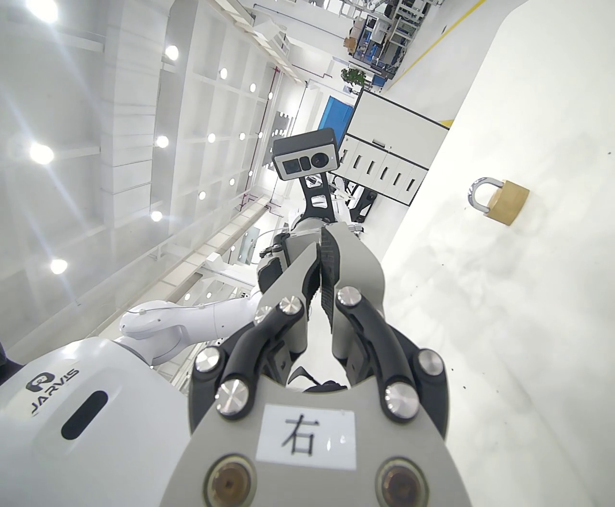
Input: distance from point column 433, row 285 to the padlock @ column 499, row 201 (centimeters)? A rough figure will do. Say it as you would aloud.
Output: Sixteen centimetres.
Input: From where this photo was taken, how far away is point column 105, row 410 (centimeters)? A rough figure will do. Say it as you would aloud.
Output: Twenty-nine centimetres.
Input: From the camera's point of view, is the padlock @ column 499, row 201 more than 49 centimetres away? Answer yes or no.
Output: No.
